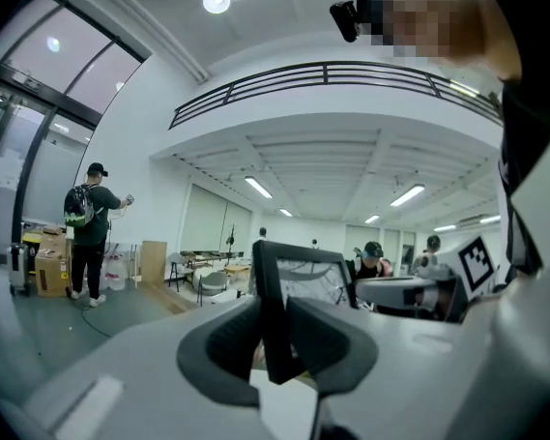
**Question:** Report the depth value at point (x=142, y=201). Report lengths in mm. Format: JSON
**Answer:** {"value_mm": 2277}

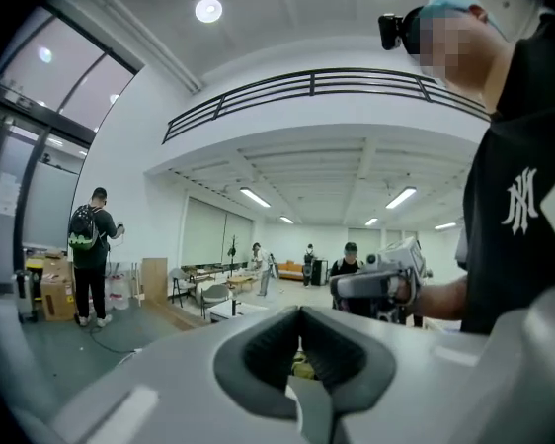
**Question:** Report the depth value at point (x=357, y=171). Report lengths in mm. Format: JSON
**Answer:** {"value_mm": 2288}

